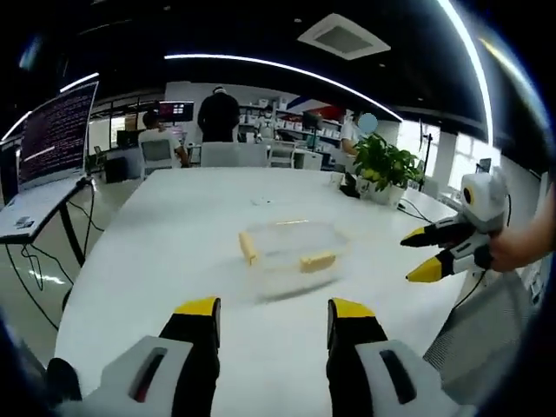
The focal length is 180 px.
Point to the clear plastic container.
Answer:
[291, 252]

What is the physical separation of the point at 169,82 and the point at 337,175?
575.3cm

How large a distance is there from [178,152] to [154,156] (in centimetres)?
31.5

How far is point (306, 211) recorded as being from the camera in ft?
1.91

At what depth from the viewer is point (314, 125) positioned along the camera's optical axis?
13.663 feet

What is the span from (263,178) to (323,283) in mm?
700

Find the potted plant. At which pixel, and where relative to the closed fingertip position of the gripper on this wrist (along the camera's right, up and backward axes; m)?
(382, 164), offset (0.494, 0.282, -0.595)

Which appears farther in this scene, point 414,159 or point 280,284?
point 414,159

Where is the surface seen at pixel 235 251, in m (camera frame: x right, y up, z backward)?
(-0.079, -0.072, -0.354)

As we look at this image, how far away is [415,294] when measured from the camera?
0.876 ft

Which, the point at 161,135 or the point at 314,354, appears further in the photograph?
the point at 161,135

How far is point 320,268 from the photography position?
0.898 ft

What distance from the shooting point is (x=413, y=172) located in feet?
2.15

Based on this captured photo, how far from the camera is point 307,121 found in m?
4.13

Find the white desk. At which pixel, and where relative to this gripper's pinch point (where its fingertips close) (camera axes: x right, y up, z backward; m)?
(156, 235), offset (-0.267, 0.003, -0.229)

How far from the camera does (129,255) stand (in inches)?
10.84

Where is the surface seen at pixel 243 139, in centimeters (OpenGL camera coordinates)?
(-93.4, 221.3, -502.2)

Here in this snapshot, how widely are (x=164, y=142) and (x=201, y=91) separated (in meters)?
3.79

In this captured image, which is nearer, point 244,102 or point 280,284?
point 280,284

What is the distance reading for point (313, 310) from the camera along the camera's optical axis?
243 millimetres
